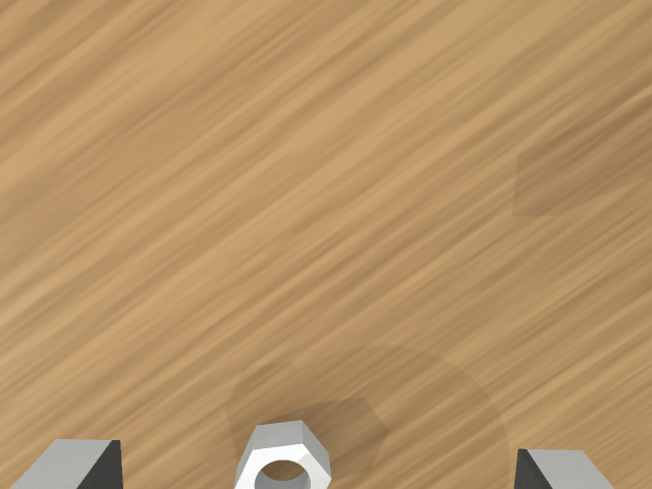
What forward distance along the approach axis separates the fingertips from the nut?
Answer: Along where the gripper points, the separation between its tips and the nut is 0.058 m.
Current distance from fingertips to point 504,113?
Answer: The straight-line distance between the gripper tips and point 504,113 is 0.115 m.
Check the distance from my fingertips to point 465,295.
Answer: Point 465,295 is located 0.088 m from the end effector's fingertips.
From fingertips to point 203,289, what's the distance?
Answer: The gap between the jaw tips and point 203,289 is about 0.080 m.
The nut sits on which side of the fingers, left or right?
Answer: Relative to my fingers, the nut is on my left.
